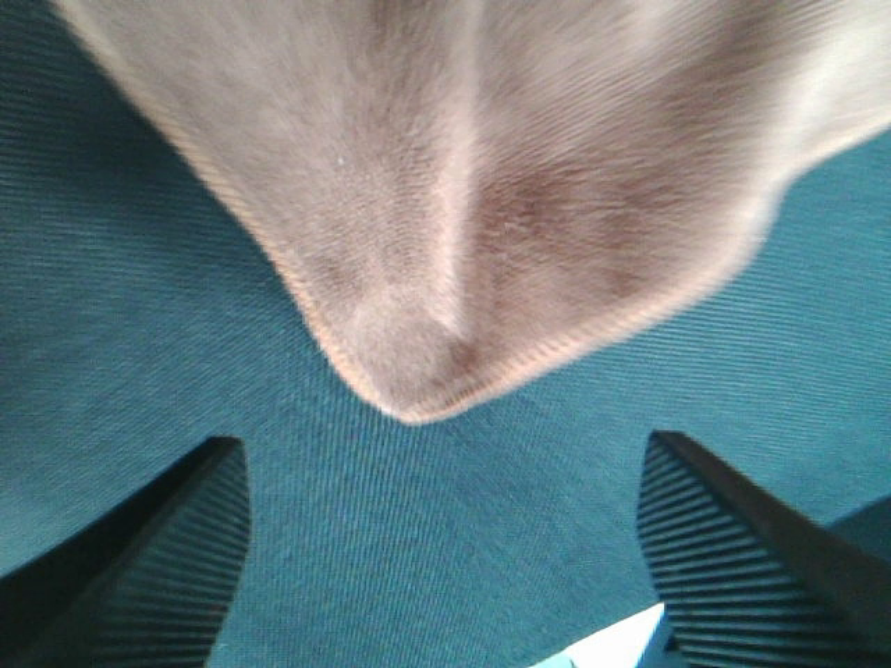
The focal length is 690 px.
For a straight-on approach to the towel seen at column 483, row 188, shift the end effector 11 mm right and 40 mm up.
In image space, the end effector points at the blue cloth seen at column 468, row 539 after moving down.
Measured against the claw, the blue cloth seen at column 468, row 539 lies right.
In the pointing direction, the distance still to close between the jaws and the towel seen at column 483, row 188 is 62 mm.
